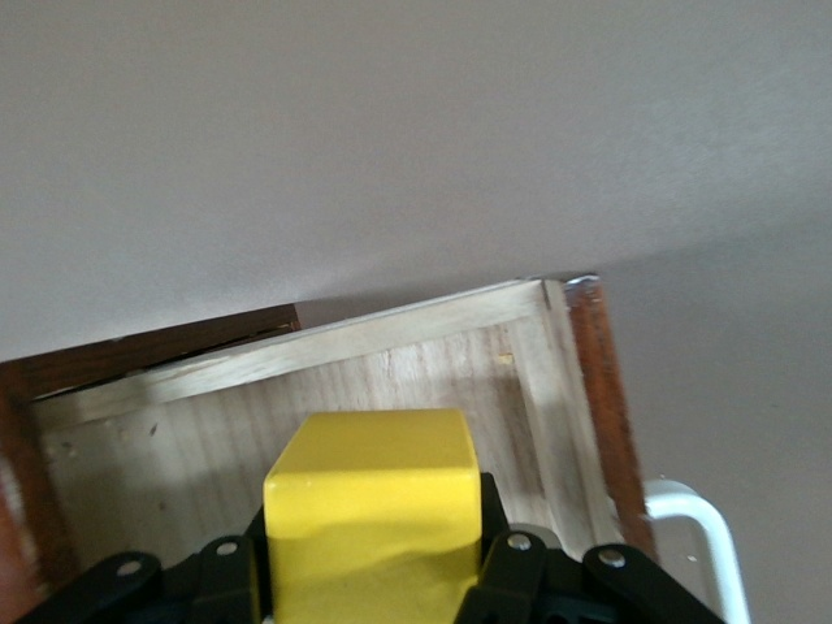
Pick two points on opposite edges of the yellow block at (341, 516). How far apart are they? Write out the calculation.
Physical span ≈ 5.1 cm
Edges: (264, 516), (481, 516)
Apparent span = 481 - 264 = 217 px
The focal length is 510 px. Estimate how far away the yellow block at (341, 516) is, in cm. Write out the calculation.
Depth = focal length · physical span / apparent span = 510 · 5.1 / 217 = 12.0 cm
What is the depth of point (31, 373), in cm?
12.7
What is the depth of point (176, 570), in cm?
11.3
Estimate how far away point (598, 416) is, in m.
0.13
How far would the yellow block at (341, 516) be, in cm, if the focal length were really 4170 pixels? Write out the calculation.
Depth = focal length · physical span / apparent span = 4170 · 5.1 / 217 = 98.0 cm
